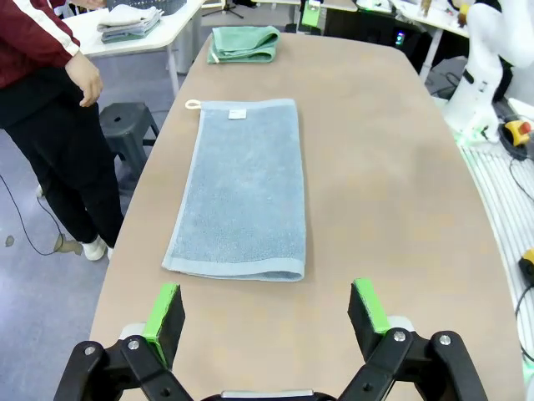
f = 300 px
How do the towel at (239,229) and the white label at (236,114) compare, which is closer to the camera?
Going with the towel.

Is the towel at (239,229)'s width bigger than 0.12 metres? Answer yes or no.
Yes.

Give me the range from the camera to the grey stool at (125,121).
1.266 metres.

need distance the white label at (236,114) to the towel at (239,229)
Somewhere around 0.252 metres.

